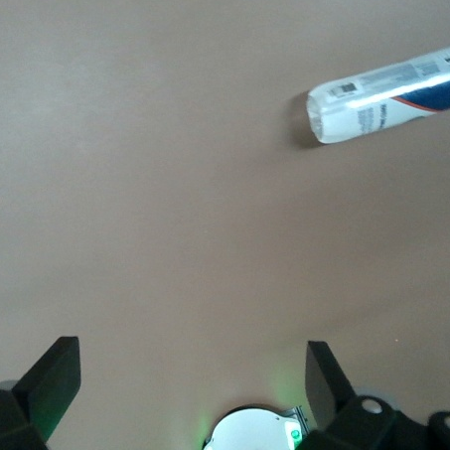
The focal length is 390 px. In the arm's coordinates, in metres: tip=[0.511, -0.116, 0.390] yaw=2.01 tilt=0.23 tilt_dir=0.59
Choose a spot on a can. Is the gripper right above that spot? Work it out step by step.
Can: at (372, 101)
Where the gripper would land: (199, 173)
Gap right in the picture ≈ 0.206 m
Gap up in the picture ≈ 0.097 m
Picture right, in the arm's axes = (cos(yaw), sin(yaw)) = (cos(2.01), sin(2.01)) = (-0.425, 0.905)
Picture up, in the arm's axes = (-sin(yaw), cos(yaw)) = (-0.905, -0.425)
Move = gap right × picture right + gap up × picture up = 0.206 × (-0.425, 0.905) + 0.097 × (-0.905, -0.425) = (-0.175, 0.145) m
Goal = tip + move = (0.511, -0.116) + (-0.175, 0.145) = (0.336, 0.029) m
Length of the move = √((-0.175)² + 0.145²) = 0.227 m
Lined up (within 0.02 m)? 0.227 ≥ 0.02, so no
